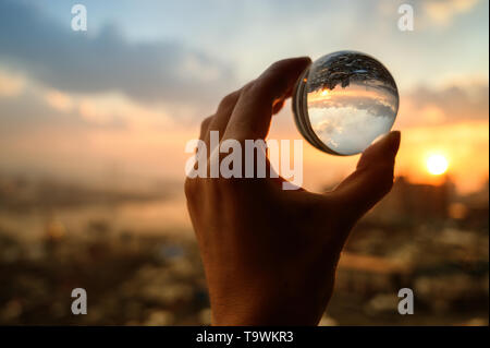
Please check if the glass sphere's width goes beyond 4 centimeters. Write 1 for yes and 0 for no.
1
